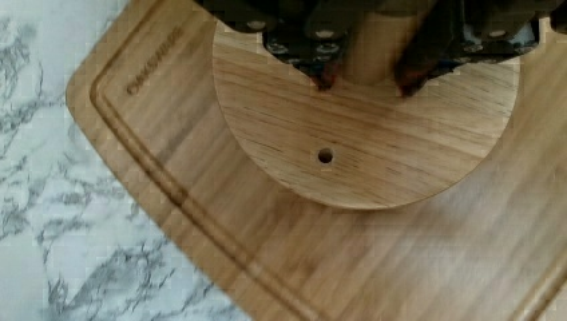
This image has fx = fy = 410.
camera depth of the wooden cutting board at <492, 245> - 20.0 cm
